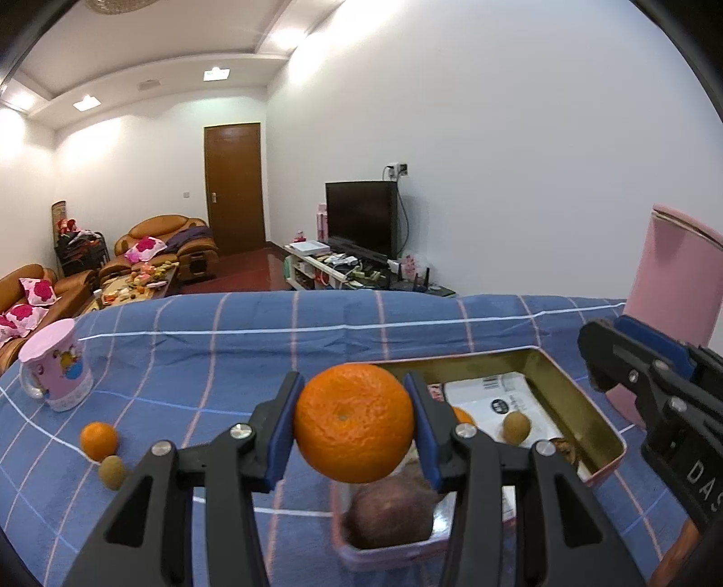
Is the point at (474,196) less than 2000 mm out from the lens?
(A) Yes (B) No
A
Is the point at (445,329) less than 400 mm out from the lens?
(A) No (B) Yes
B
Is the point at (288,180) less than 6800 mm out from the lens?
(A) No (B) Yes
B
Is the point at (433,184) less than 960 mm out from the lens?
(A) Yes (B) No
B
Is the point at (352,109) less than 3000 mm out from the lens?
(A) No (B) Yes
B
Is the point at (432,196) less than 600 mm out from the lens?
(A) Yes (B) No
B
